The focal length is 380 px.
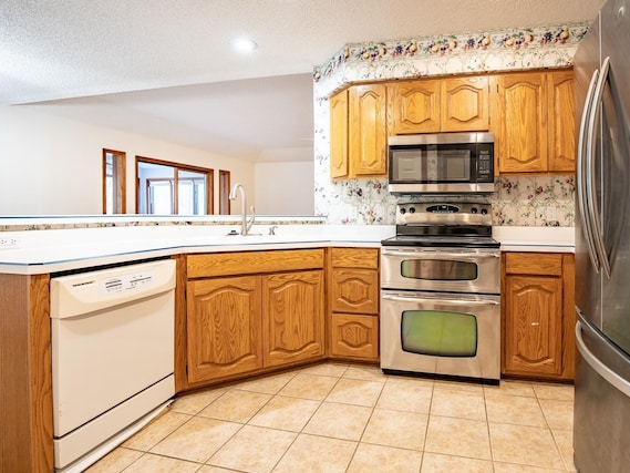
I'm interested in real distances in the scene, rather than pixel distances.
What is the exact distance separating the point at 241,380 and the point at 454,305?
4.54 ft

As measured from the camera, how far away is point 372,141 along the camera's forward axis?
2.83 m

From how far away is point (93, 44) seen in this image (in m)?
3.02

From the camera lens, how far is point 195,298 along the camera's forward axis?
2.15 metres

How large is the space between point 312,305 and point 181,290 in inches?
33.9

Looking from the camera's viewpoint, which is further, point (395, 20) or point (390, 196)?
point (390, 196)

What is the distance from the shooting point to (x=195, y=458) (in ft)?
5.28

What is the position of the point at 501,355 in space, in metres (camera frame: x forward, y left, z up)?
(2.31, -1.15, -0.73)

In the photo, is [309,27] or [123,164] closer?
[309,27]

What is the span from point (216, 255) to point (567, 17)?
2.72m

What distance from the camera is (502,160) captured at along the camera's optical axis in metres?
2.62

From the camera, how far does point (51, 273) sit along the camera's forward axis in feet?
4.74

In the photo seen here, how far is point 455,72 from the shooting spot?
270 centimetres

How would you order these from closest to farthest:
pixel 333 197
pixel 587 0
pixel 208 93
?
pixel 587 0
pixel 333 197
pixel 208 93

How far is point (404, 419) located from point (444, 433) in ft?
0.67

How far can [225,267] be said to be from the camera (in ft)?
7.31

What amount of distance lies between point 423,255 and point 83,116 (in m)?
4.79

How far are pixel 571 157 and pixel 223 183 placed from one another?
6.04 metres

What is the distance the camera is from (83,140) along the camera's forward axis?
5.08m

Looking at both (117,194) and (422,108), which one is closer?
(422,108)

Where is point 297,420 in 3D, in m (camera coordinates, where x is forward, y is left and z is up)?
(1.90, 0.09, -0.91)

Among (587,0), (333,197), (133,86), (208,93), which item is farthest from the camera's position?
(208,93)

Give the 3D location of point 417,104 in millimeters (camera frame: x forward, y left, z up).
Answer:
(2738, -747, 952)
